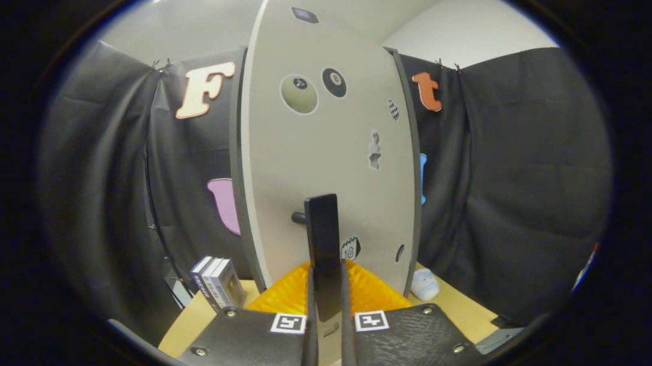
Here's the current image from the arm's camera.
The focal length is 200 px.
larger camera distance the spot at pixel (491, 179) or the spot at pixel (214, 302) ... The spot at pixel (491, 179)
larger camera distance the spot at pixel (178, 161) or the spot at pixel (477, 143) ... The spot at pixel (477, 143)
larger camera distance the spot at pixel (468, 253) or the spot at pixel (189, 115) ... The spot at pixel (468, 253)
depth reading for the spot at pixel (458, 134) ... 35.9 inches
